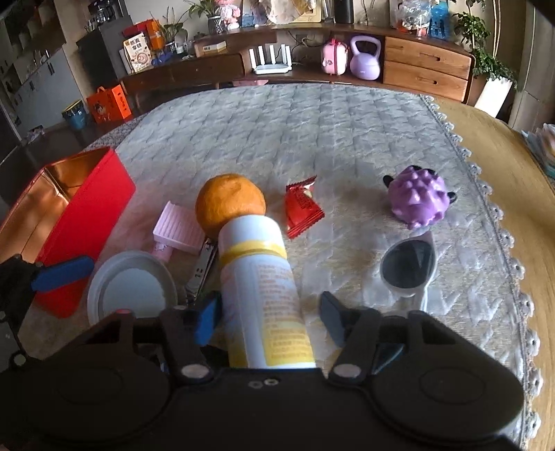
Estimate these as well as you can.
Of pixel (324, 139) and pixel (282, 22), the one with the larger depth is pixel (282, 22).
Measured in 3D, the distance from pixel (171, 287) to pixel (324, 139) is 9 in.
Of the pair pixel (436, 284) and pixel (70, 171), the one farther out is pixel (70, 171).
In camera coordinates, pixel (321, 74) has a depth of 52 in.
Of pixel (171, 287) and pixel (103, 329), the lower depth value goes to pixel (103, 329).
